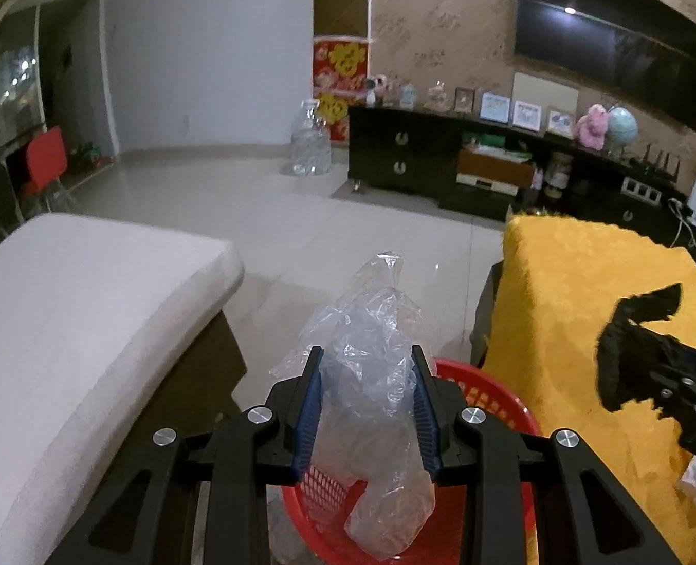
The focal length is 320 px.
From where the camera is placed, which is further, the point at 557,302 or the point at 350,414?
the point at 557,302

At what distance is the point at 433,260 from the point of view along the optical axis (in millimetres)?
1097

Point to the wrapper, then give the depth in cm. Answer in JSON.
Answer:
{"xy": [631, 328], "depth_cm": 13.3}

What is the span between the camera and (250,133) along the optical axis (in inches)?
79.32

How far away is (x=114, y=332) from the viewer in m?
0.282

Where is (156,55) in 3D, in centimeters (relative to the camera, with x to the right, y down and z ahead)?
(-162.7, -186.8, 176.7)

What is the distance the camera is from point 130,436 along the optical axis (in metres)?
0.289

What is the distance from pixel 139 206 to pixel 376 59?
161.4 centimetres

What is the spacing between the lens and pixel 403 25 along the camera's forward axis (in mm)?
1267

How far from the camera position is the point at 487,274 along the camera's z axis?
103.7 centimetres

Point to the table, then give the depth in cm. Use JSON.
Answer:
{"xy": [569, 308], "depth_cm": 34.6}

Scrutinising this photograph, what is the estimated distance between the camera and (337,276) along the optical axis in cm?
103.3

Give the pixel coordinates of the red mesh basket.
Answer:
(487, 403)

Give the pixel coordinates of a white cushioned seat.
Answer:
(66,323)

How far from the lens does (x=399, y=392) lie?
96mm

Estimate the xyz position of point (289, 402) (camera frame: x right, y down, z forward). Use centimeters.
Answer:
(-1.7, 3.4, 8.6)

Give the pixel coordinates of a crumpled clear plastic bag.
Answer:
(374, 400)

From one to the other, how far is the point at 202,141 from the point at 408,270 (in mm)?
2081

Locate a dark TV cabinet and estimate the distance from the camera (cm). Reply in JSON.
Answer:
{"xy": [425, 152], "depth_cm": 128.2}

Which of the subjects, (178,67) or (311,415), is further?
(178,67)

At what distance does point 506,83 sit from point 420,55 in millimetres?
482

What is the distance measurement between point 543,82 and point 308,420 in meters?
1.828

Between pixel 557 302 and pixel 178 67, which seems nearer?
pixel 557 302
